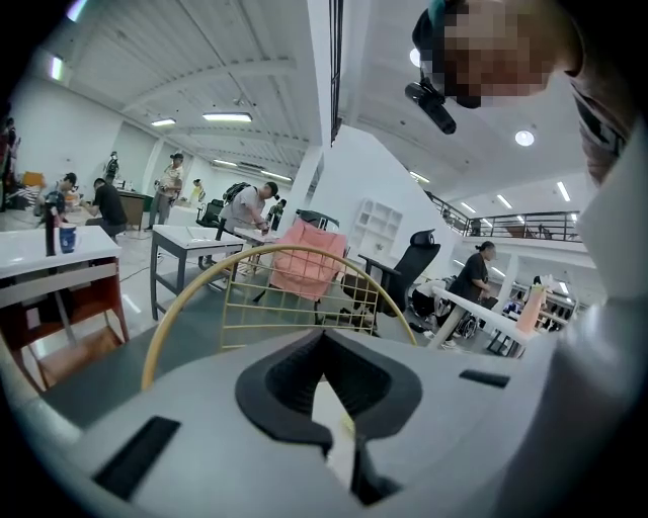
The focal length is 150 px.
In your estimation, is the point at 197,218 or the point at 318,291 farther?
the point at 197,218

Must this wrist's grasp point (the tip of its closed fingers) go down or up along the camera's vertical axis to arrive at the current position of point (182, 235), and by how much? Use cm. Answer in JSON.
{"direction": "up", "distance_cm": 20.4}

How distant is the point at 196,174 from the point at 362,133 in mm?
5810

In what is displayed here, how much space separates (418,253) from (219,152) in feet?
20.392

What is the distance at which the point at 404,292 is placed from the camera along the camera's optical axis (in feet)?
3.467

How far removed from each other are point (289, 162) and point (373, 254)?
11.918 ft

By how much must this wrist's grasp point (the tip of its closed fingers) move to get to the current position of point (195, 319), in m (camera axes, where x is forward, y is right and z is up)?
(0.715, -0.887, -0.383)

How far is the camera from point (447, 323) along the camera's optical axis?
431 mm

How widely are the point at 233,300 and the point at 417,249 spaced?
1734 millimetres

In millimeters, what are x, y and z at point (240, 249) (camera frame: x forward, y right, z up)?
(1356, -795, 66)

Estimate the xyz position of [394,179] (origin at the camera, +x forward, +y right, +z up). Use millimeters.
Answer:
(3226, 1709, 1846)

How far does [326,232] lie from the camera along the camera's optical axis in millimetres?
1773

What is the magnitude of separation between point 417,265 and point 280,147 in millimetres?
4025

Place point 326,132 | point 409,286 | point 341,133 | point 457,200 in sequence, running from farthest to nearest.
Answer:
point 457,200
point 341,133
point 326,132
point 409,286

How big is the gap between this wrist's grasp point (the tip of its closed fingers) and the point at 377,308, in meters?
1.083

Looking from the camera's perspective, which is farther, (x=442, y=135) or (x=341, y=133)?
(x=442, y=135)

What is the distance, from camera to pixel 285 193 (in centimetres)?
461.1

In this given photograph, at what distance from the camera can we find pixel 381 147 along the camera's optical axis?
10.324ft

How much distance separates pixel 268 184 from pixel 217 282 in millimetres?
1427

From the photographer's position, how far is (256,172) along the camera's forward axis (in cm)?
444.8

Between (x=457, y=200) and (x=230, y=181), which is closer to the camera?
(x=230, y=181)

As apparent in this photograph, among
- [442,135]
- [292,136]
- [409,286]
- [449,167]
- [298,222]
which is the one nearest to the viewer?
[409,286]

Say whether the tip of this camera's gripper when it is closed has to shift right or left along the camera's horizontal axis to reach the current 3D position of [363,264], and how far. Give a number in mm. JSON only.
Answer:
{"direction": "right", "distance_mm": 783}

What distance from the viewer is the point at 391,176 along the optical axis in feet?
10.567

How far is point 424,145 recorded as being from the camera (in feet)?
15.650

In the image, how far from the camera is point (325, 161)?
3.245m

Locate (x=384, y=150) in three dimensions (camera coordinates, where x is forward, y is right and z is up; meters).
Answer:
(3.152, 1.506, 2.622)
